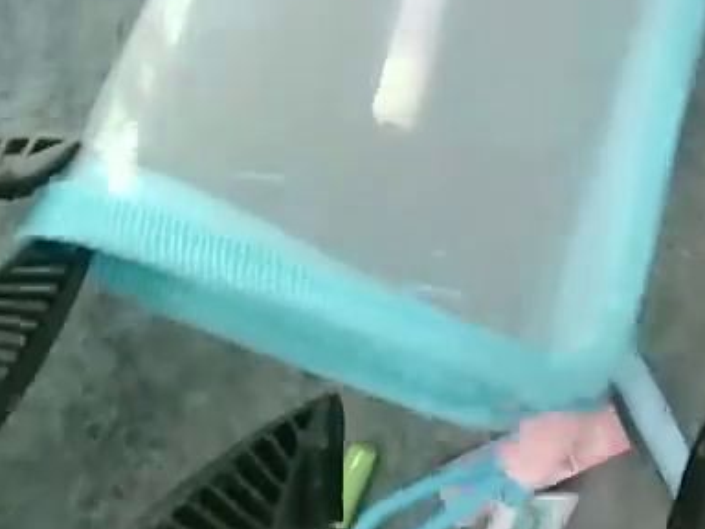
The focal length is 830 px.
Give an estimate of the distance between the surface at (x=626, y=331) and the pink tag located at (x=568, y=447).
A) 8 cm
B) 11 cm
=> A
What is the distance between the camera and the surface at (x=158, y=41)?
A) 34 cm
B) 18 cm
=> B
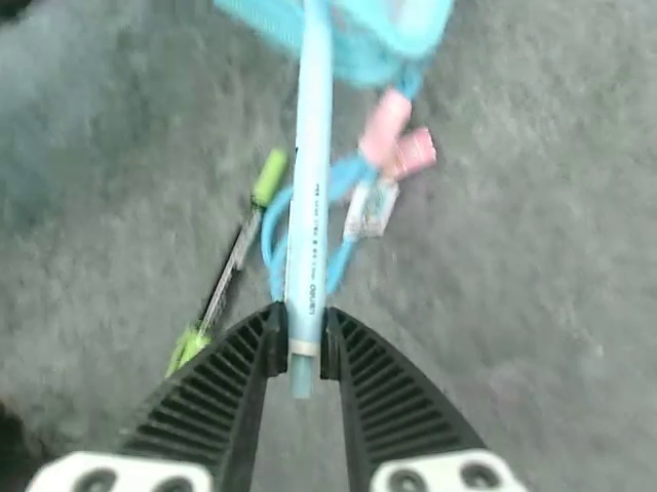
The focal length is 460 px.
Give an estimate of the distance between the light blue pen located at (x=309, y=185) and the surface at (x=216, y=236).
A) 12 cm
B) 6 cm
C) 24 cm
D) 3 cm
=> A
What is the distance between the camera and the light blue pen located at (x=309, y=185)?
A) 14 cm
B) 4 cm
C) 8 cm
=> A
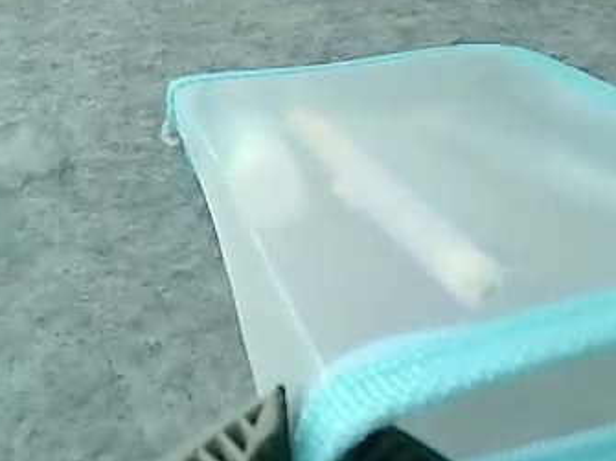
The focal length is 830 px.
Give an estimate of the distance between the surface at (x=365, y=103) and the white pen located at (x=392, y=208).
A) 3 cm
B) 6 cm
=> B
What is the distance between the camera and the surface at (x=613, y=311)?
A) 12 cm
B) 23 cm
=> A
